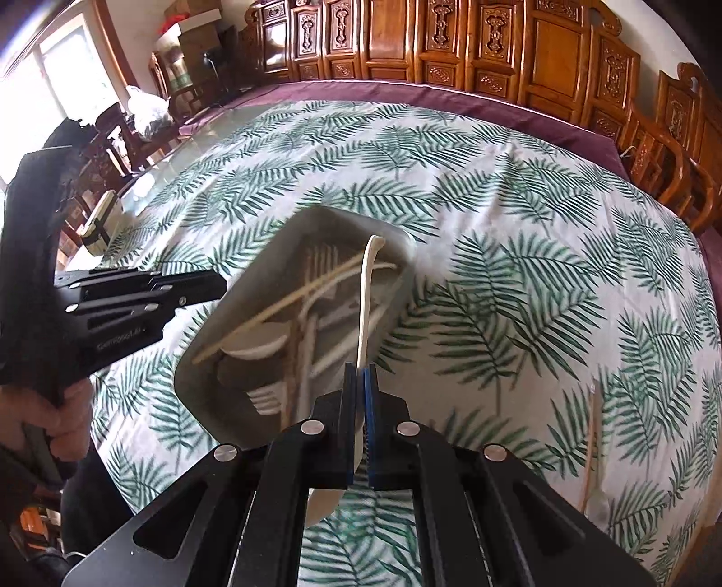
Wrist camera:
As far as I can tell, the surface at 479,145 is 36.8 cm from the camera.
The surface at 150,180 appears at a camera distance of 52.1 cm.
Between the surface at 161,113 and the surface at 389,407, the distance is 196.6 cm.
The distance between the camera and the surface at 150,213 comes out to 41.8 cm.
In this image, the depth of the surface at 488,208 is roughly 29.0 cm.
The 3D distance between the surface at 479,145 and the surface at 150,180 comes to 76.4 cm.
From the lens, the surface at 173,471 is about 18.5 cm away.
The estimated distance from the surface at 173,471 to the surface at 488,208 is 43.9 cm.
